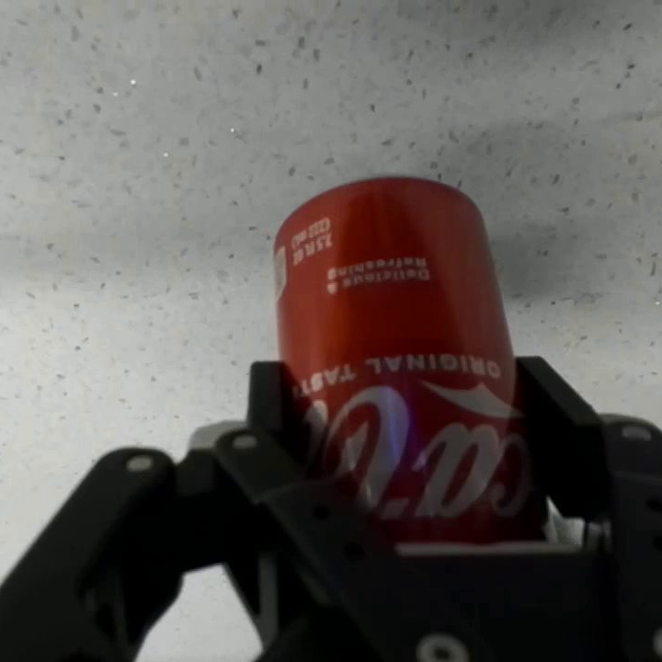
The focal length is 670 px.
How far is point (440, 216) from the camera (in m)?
0.161
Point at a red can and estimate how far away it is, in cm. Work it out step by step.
Location: (383, 312)
Edges: (293, 385), (511, 347)
Size in pixels = √((511 - 293)² + (385 - 347)²) = 221 px
True size ≈ 5.0 cm
Depth = focal length × true size / size in pixels = 670 × 5.0 / 221 = 15.2 cm
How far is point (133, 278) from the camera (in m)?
0.244
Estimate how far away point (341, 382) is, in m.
0.142
